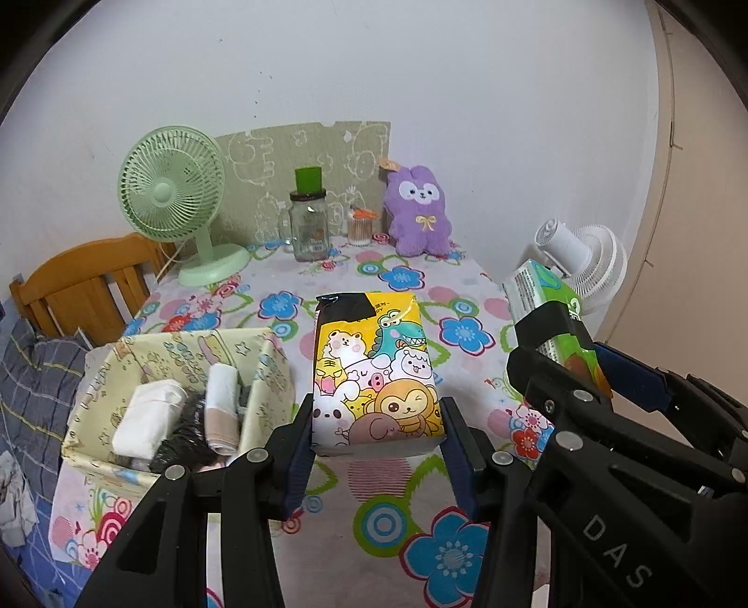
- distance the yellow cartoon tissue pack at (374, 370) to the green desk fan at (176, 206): 46 centimeters
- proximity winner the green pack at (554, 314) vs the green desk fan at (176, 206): The green pack
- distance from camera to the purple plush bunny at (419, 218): 56 centimeters
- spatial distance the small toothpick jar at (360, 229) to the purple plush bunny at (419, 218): 13 centimeters
